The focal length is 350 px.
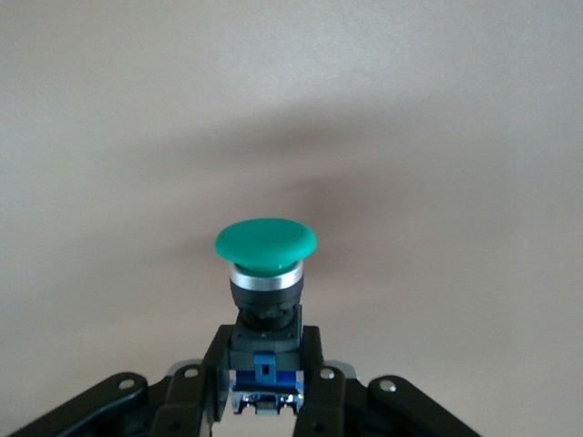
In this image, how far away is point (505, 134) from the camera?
26.5 centimetres

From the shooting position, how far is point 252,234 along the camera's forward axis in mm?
141

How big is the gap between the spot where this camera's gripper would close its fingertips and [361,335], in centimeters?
18.7

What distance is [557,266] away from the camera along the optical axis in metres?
0.298

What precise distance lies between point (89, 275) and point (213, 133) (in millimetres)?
177

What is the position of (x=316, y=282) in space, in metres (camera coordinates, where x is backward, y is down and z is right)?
(-0.312, 0.056, 0.020)

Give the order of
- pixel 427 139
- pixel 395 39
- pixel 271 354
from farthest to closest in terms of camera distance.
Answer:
pixel 427 139 > pixel 395 39 > pixel 271 354

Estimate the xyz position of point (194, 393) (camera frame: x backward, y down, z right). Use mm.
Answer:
(-107, 53, -30)

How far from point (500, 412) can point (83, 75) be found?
0.485 meters

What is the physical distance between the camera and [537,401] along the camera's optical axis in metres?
0.346

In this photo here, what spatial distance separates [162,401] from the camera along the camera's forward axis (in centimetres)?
11.0

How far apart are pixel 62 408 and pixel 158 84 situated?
0.228m

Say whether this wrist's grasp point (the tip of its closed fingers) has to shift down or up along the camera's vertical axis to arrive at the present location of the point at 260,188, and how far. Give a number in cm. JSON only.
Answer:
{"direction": "up", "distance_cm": 8.6}

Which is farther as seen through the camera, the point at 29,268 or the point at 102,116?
the point at 29,268

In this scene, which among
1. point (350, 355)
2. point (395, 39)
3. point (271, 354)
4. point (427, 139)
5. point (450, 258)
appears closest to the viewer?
point (271, 354)

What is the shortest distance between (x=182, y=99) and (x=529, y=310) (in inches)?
13.61

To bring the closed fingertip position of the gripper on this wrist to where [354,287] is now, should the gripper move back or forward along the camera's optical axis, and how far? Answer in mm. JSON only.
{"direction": "forward", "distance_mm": 148}

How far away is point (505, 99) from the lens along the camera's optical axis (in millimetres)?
257

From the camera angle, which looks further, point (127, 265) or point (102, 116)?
point (127, 265)

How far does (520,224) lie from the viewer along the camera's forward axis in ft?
0.943

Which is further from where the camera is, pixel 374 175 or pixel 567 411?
pixel 567 411

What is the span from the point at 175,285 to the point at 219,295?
4.1 cm

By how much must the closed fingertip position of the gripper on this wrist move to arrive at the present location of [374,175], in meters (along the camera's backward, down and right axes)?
(-0.115, -0.095, 0.075)

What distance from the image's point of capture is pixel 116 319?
333mm

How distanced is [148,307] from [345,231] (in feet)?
0.640

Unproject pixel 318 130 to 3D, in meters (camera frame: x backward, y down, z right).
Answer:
(-0.269, -0.068, 0.019)

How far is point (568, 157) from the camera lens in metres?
0.268
